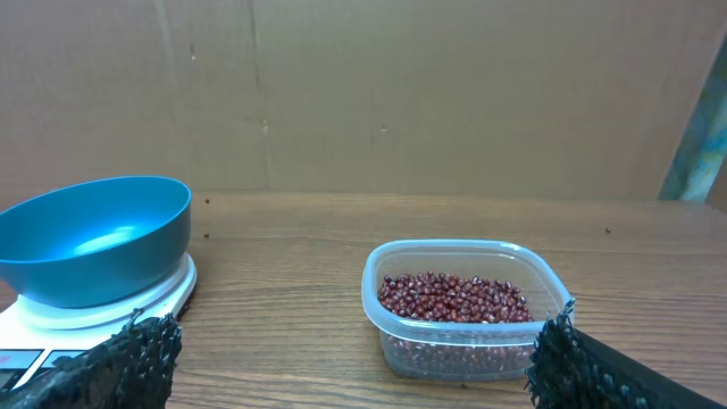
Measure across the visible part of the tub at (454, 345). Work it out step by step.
Actual size ≈ 12.2 cm
Opposite edges: (466, 240), (466, 381)
Size in pixels = 381 - 240 = 141 px
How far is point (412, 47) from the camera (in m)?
0.531
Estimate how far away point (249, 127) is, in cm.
59.2
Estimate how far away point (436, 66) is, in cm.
54.1
